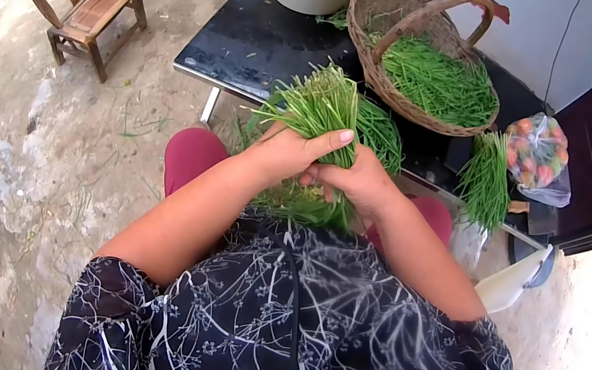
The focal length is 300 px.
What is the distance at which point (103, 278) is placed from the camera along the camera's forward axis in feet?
0.79

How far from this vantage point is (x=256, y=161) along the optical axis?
0.31 m

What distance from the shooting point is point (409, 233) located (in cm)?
33.9

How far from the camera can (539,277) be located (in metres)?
1.10

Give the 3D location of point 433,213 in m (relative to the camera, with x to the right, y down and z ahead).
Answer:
(0.316, 0.070, 0.643)

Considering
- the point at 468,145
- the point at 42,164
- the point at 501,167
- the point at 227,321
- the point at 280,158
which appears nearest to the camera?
the point at 227,321

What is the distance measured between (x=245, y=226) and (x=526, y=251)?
136.0cm

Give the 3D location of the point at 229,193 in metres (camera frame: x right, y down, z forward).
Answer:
(-0.068, 0.009, 0.307)

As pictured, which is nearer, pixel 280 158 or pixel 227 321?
pixel 227 321

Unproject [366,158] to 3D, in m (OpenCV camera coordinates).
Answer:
(0.085, -0.032, 0.358)

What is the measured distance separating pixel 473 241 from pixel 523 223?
211 millimetres

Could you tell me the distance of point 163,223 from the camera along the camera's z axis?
0.29 metres

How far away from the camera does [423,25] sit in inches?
28.68

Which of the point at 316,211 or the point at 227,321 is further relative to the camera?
the point at 316,211

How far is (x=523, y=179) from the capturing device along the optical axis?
25.90 inches

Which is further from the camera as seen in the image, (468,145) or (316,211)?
(468,145)

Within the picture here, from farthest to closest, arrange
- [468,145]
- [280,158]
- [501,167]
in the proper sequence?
[468,145] → [501,167] → [280,158]

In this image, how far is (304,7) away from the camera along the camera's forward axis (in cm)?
77.1

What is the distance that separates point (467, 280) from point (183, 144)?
0.55 metres

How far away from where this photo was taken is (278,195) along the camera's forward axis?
102.1 cm

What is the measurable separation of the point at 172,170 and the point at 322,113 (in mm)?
376

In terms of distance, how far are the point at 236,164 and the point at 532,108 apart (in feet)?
4.59

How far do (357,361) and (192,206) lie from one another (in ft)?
0.71
